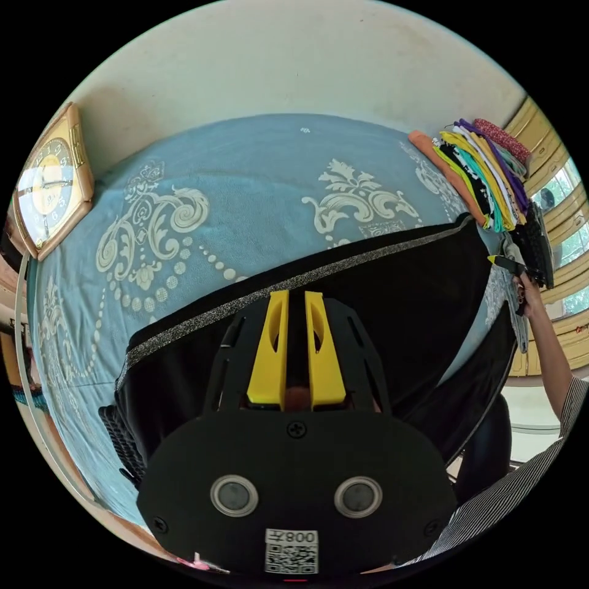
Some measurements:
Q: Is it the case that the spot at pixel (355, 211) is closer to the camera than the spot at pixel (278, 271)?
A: No.
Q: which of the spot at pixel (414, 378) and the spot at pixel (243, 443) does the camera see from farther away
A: The spot at pixel (414, 378).
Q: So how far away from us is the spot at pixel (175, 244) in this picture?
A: 20.6 centimeters.
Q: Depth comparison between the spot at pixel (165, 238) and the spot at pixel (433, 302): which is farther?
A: The spot at pixel (433, 302).
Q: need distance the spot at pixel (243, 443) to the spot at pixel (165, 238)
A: 27.9 centimeters.
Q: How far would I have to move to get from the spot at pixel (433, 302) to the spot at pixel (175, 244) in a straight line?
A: 41.7 centimeters.
